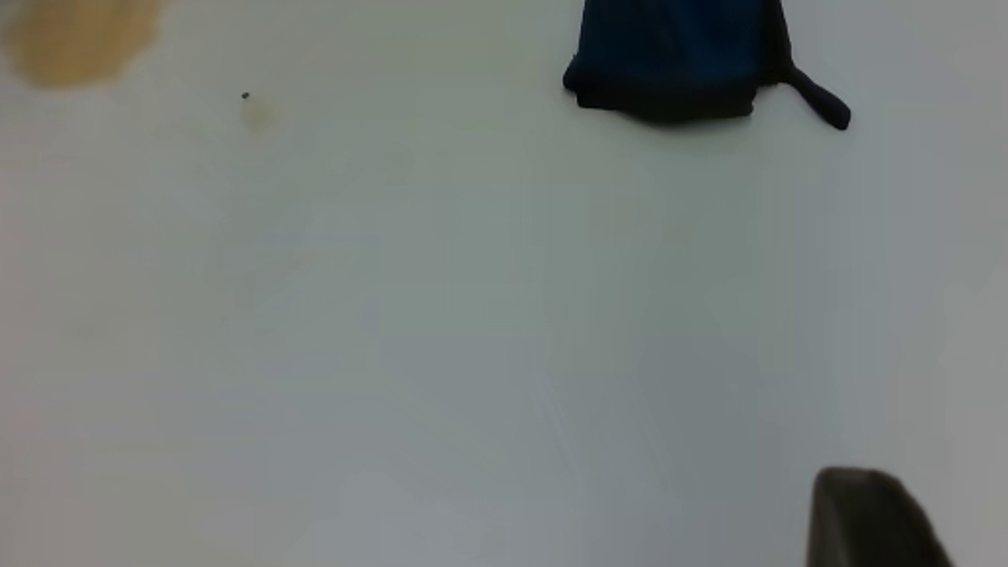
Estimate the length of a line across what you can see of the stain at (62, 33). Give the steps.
True span ≈ 8.0 cm
Edges: (2, 33), (156, 33)
Span in the image = 156 - 2 = 154 px
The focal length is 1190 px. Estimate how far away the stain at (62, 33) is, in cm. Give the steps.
Distance from the camera = focal length · true span / span in the image = 1190 · 8.0 / 154 = 61.8 cm
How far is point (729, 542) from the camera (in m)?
0.47
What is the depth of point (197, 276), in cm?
54.2
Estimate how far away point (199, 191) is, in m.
0.57
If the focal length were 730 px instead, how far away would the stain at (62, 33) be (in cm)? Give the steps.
Distance from the camera = focal length · true span / span in the image = 730 · 8.0 / 154 = 37.9 cm
